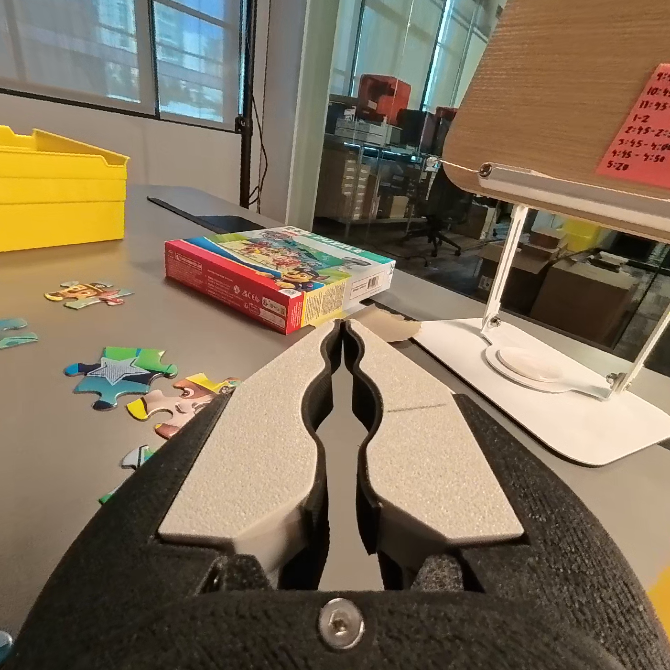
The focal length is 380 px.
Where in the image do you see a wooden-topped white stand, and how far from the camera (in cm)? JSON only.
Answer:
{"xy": [546, 389], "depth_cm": 33.6}

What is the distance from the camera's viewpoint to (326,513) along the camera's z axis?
18.5 cm

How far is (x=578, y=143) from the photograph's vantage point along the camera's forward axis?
0.314 meters

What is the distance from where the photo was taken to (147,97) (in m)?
2.904

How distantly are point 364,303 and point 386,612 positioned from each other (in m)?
0.432

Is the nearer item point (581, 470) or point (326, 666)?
point (326, 666)

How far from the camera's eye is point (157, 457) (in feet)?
0.259

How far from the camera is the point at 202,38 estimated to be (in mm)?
3042

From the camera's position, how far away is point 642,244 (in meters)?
3.831

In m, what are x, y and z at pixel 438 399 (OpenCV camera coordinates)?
(0.026, 0.016, 0.093)

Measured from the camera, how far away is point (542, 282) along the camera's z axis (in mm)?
2717

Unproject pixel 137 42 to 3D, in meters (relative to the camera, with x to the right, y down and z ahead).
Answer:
(-1.316, -1.954, 2.748)

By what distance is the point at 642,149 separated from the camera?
0.283 meters

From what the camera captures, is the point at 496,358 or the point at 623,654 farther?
the point at 496,358

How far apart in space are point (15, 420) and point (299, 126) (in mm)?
3637

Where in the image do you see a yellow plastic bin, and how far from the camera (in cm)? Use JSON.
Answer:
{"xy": [5, 190], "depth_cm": 40.6}

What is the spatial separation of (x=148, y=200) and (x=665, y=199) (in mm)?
780

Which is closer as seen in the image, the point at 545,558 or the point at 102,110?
the point at 545,558

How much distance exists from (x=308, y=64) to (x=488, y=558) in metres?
3.851
